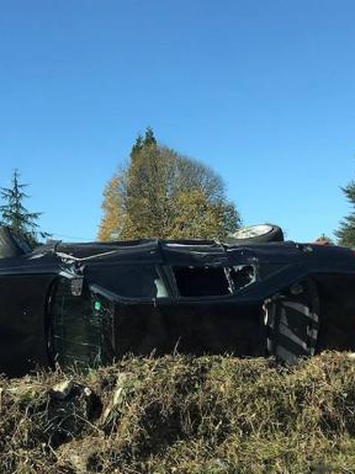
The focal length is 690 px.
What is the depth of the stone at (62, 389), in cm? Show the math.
Opposite edges: (51, 387), (75, 387)
True size ≈ 16.5 cm
Size in pixels = 75 - 51 = 24 px
Distance = focal length × true size / size in pixels = 690 × 16.5 / 24 = 474.4 cm
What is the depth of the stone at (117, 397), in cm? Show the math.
Opposite edges: (126, 372), (107, 421)
True size ≈ 36.6 cm
Size in pixels = √((126 - 107)² + (421 - 372)²) = 53 px
Distance = focal length × true size / size in pixels = 690 × 36.6 / 53 = 476.5 cm
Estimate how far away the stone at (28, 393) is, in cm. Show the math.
Opposite edges: (4, 391), (46, 389)
True size ≈ 28.4 cm
Size in pixels = √((46 - 4)² + (391 - 389)²) = 42 px
Distance = focal length × true size / size in pixels = 690 × 28.4 / 42 = 466.6 cm
